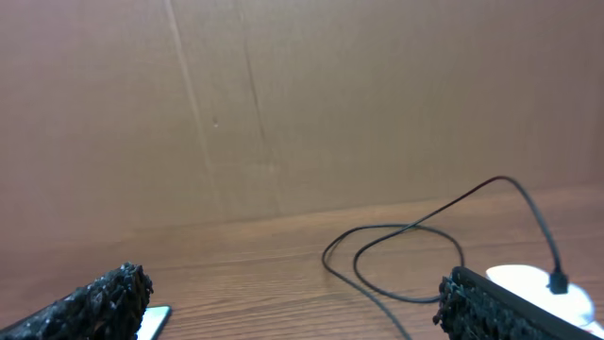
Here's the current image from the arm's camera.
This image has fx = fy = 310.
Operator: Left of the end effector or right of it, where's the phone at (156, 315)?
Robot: Left
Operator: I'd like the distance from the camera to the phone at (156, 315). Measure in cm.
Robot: 43.5 centimeters
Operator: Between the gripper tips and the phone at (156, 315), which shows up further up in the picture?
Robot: The gripper tips
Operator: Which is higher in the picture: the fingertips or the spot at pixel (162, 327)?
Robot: The fingertips
